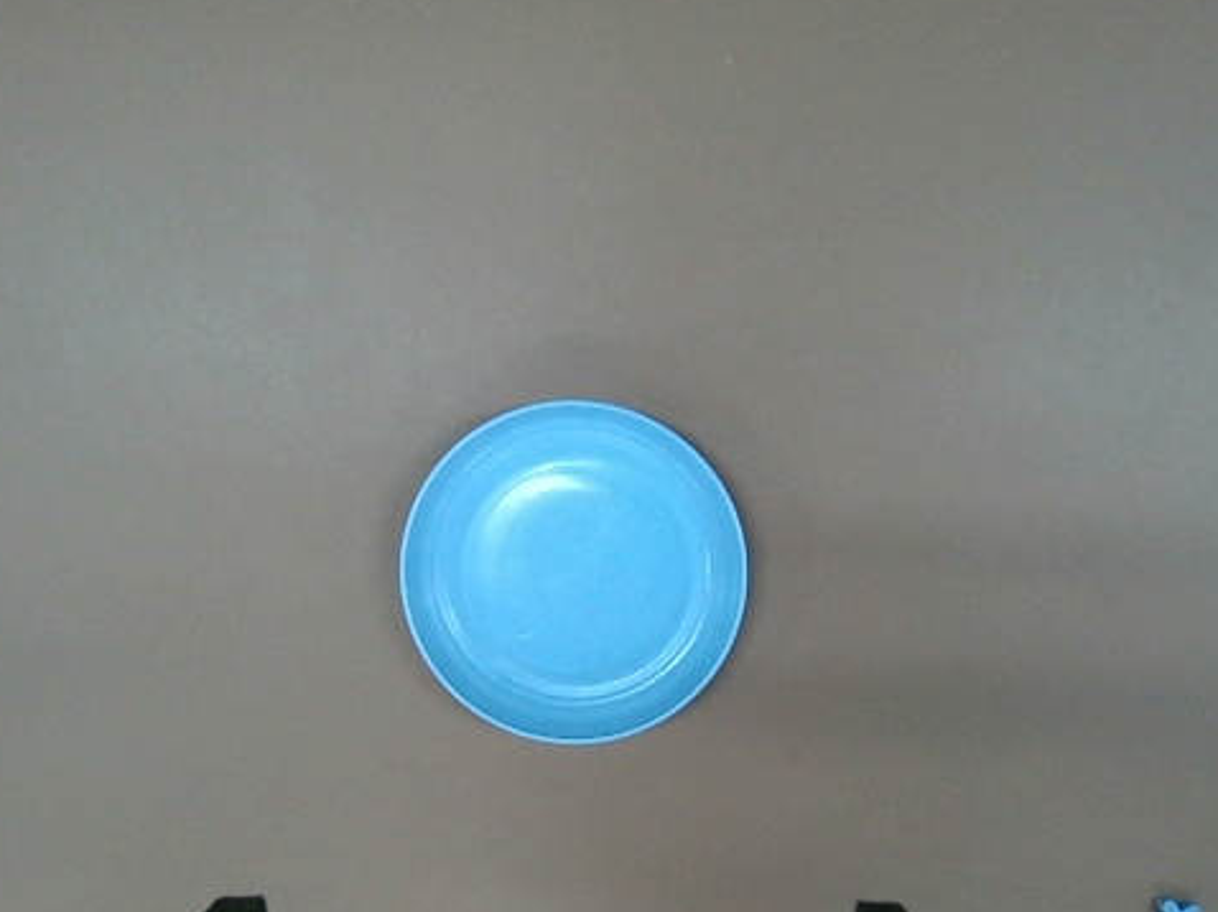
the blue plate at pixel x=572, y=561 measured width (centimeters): 19.8
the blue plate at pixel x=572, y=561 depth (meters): 0.586
